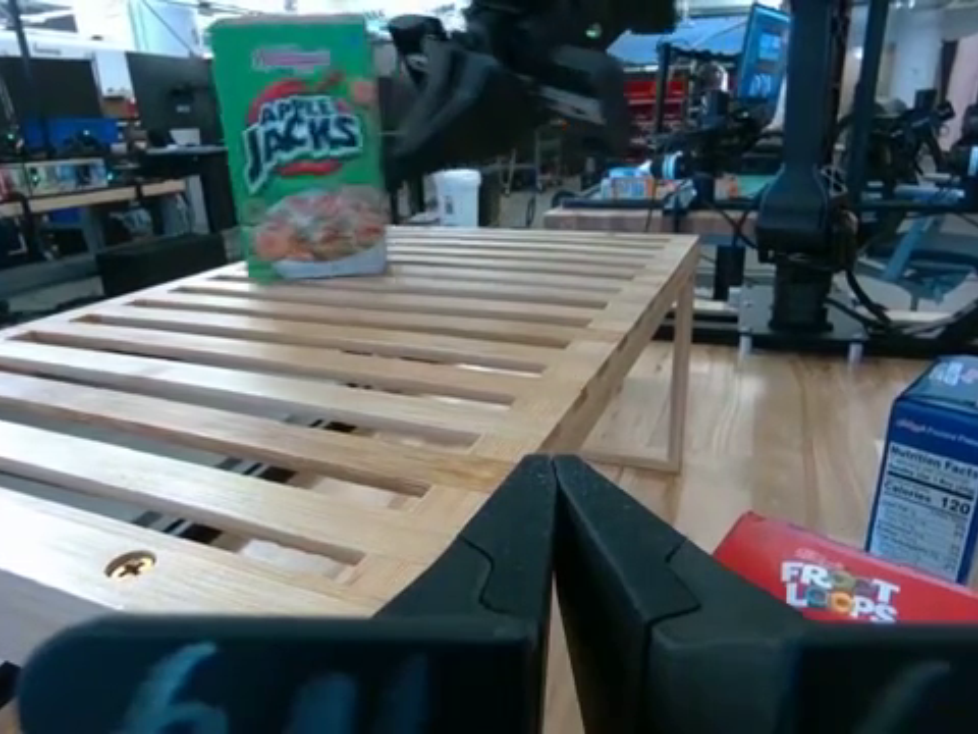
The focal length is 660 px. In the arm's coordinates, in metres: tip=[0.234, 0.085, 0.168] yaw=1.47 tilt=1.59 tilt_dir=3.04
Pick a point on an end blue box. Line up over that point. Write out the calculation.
End blue box: pixel (956, 410)
Where the gripper would land: (561, 567)
Gap right in the image ≈ 0.183 m
Gap up in the image ≈ 0.162 m
Image right, in the arm's axes = (cos(yaw), sin(yaw)) = (cos(1.47), sin(1.47)) = (0.101, 0.995)
Image up, in the arm's axes = (-sin(yaw), cos(yaw)) = (-0.995, 0.101)
Move = gap right × image right + gap up × image up = 0.183 × (0.101, 0.995) + 0.162 × (-0.995, 0.101) = (-0.143, 0.198) m
Target = tip + move = (0.234, 0.085) + (-0.143, 0.198) = (0.091, 0.283) m
Distance to move = √((-0.143)² + 0.198²) = 0.244 m
Lined up already (within 0.02 m)? 0.244 ≥ 0.02, so no
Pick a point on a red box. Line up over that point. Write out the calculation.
Red box: pixel (826, 578)
Where the gripper would land: (561, 567)
Gap right in the image ≈ 0.076 m
Gap up in the image ≈ 0.054 m
Image right, in the arm's axes = (cos(yaw), sin(yaw)) = (cos(1.47), sin(1.47)) = (0.101, 0.995)
Image up, in the arm's axes = (-sin(yaw), cos(yaw)) = (-0.995, 0.101)
Move = gap right × image right + gap up × image up = 0.076 × (0.101, 0.995) + 0.054 × (-0.995, 0.101) = (-0.046, 0.081) m
Target = tip + move = (0.234, 0.085) + (-0.046, 0.081) = (0.188, 0.166) m
Distance to move = √((-0.046)² + 0.081²) = 0.093 m
Lined up already (within 0.02 m)? 0.093 ≥ 0.02, so no
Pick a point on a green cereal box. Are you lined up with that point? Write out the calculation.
Green cereal box: pixel (292, 60)
Where the gripper would land: (561, 567)
Gap right in the image ≈ -0.102 m
Gap up in the image ≈ 0.241 m
Image right, in the arm's axes = (cos(yaw), sin(yaw)) = (cos(1.47), sin(1.47)) = (0.101, 0.995)
Image up, in the arm's axes = (-sin(yaw), cos(yaw)) = (-0.995, 0.101)
Move = gap right × image right + gap up × image up = -0.102 × (0.101, 0.995) + 0.241 × (-0.995, 0.101) = (-0.250, -0.077) m
Target = tip + move = (0.234, 0.085) + (-0.250, -0.077) = (-0.016, 0.008) m
Distance to move = √((-0.250)² + (-0.077)²) = 0.262 m
Lined up (within 0.02 m)? 0.262 ≥ 0.02, so no
